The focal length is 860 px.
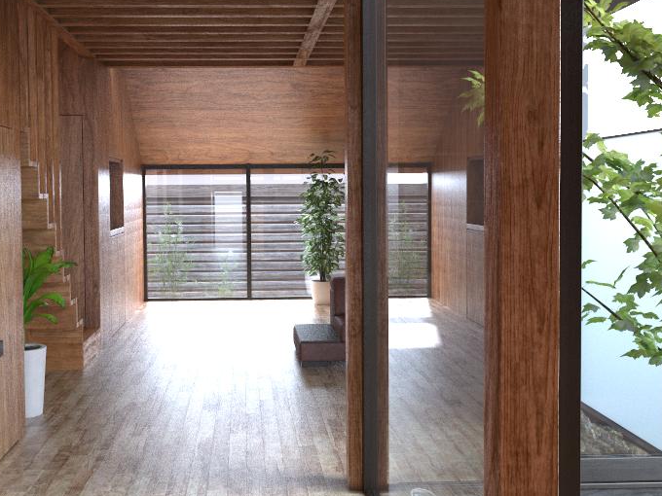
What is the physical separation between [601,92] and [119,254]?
520 centimetres

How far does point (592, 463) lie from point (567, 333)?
7.91 ft

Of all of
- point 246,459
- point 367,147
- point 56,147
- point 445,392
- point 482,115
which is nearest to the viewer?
point 482,115

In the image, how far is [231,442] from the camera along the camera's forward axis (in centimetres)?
428

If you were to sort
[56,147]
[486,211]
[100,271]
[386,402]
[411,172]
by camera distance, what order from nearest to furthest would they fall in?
[486,211] < [411,172] < [386,402] < [56,147] < [100,271]

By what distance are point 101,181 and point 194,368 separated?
1.82 metres

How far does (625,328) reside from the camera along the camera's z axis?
2748mm

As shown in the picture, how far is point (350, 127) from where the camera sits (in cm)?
352

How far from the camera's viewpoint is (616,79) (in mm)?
3633

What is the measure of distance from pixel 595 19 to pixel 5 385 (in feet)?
9.89

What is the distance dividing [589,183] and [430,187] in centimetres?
82

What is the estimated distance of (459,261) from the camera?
207 centimetres

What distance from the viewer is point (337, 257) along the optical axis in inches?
364

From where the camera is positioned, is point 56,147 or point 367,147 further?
point 56,147

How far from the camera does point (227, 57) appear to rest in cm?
674

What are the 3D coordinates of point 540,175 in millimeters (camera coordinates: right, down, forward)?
(348, -121, 1457)

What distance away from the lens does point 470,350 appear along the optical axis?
1982mm

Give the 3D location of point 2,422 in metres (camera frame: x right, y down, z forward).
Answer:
(-1.54, 0.82, 3.98)

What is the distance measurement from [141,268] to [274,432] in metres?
5.41

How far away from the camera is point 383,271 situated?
3190 millimetres

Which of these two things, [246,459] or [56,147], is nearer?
[246,459]

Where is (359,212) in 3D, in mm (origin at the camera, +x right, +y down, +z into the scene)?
(117, -146, 3548)

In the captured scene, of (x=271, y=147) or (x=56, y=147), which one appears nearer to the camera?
(x=56, y=147)
